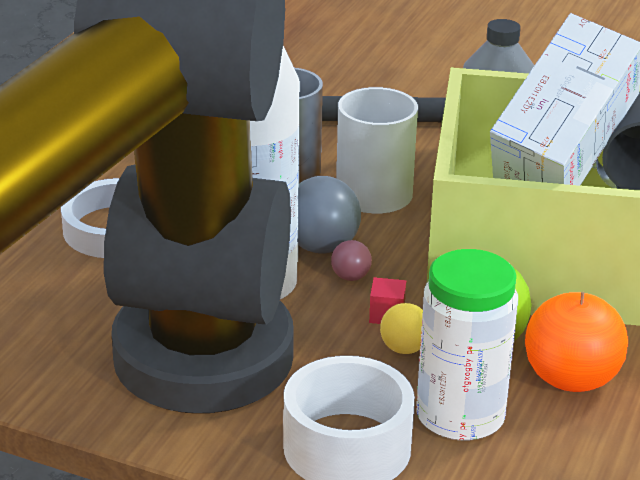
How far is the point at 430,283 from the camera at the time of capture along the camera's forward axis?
1.056 meters

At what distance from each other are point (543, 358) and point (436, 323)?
0.115m

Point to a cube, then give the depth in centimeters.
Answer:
(385, 297), 121.1 centimeters

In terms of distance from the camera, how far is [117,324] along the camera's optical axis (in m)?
1.160

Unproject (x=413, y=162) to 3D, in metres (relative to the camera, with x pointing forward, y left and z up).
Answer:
(1.367, -0.085, 0.070)

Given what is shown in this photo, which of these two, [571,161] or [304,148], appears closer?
[571,161]

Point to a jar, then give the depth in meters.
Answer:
(466,344), 1.051 meters

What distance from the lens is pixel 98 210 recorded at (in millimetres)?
1364

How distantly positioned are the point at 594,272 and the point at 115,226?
15.33 inches

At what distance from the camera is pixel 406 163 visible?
4.442 ft

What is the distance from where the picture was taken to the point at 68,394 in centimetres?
114.3

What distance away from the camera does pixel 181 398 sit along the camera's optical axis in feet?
3.658

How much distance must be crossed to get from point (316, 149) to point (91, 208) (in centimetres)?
21.2

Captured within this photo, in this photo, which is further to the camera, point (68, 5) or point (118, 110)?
point (68, 5)

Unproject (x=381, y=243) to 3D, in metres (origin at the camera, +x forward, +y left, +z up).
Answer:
(1.327, -0.054, -0.003)

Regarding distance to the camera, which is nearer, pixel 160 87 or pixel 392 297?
pixel 160 87

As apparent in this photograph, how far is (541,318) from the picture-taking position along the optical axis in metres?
1.134

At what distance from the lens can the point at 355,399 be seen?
1.121m

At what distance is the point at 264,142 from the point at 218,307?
0.147 m
